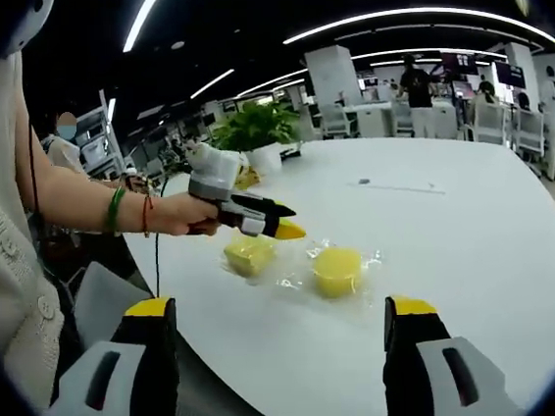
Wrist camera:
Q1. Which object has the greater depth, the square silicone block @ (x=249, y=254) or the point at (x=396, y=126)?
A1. the point at (x=396, y=126)

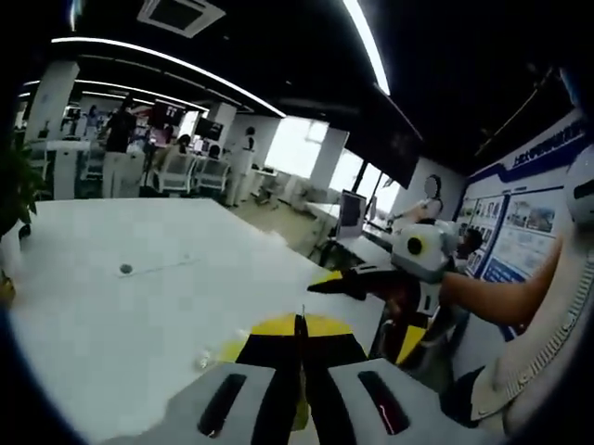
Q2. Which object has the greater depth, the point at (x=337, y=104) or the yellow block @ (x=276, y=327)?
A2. the point at (x=337, y=104)

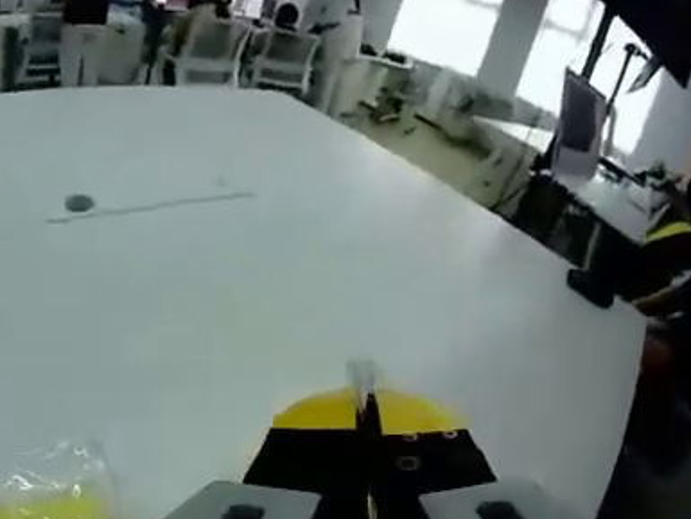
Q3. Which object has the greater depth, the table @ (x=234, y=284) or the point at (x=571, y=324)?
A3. the point at (x=571, y=324)

